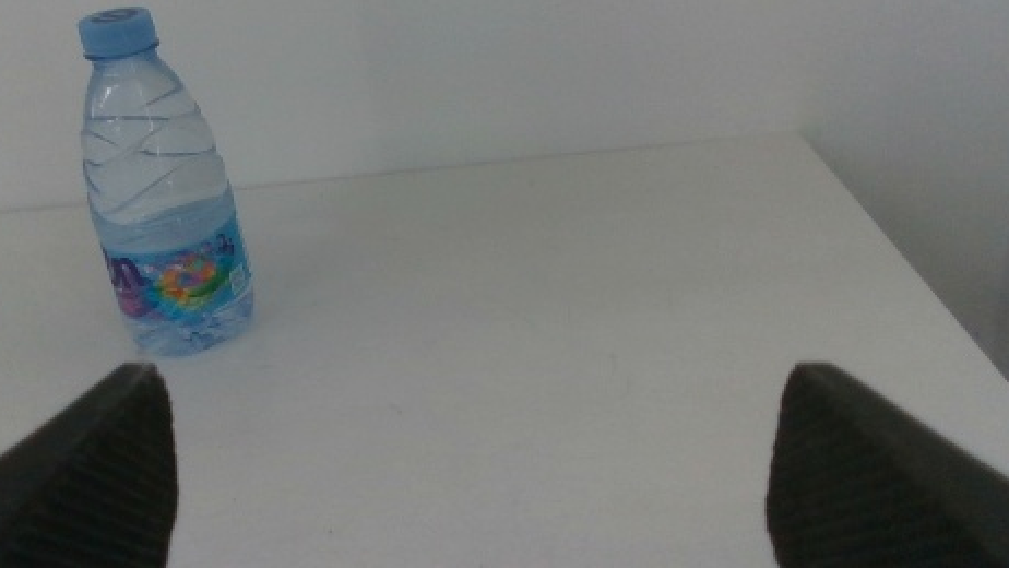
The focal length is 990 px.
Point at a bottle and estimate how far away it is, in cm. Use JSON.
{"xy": [162, 204], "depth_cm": 44.7}
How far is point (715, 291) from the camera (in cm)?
48.3
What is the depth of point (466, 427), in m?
0.41
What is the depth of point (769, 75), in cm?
62.2
